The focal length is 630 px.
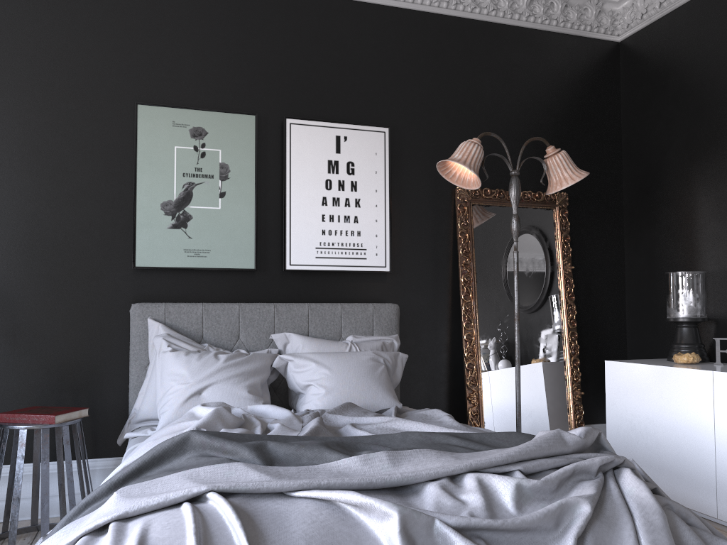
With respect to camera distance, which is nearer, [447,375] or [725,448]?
[725,448]

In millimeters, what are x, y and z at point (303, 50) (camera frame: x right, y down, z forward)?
(-427, -1668, 4477)

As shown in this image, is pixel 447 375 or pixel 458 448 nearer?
pixel 458 448

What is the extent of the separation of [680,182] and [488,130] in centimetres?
147

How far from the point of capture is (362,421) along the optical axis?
3001 mm

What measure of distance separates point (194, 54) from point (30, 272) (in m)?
1.78

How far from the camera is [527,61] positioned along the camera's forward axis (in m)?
5.05

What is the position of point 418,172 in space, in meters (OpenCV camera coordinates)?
(0.41, -0.84, 4.71)

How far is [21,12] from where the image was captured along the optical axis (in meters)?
3.92

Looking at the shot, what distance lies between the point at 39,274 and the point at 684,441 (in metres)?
4.08

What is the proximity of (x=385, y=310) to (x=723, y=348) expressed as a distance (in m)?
2.34

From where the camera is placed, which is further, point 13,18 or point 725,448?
point 13,18

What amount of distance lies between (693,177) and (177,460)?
4138 mm

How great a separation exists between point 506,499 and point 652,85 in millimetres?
4205

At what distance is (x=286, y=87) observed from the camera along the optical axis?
4.42m

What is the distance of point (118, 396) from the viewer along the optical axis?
3990 mm

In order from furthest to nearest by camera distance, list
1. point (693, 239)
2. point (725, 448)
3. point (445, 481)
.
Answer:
point (693, 239), point (725, 448), point (445, 481)

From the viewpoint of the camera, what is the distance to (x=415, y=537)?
1.73 meters

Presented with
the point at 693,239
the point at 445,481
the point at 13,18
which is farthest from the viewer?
the point at 693,239

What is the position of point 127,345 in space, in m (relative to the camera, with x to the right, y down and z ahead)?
(-1.51, 0.38, 4.02)

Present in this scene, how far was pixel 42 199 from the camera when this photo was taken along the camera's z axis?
3907mm

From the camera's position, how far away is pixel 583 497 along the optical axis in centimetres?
190

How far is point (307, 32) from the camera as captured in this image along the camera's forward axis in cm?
449
